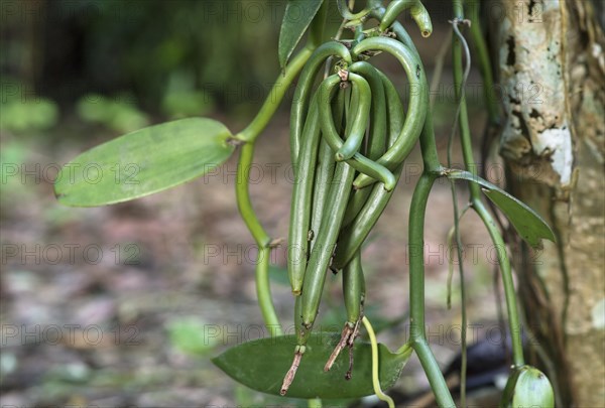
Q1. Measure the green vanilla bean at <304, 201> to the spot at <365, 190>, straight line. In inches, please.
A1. about 1.6 in

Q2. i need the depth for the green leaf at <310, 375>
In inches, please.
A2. about 31.7 in

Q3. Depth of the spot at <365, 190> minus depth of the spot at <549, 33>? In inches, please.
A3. about -6.1 in

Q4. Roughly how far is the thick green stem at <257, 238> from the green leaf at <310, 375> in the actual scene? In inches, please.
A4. about 5.0 in

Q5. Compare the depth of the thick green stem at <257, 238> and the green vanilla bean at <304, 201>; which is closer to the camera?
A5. the green vanilla bean

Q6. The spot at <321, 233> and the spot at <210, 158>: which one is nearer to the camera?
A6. the spot at <321, 233>

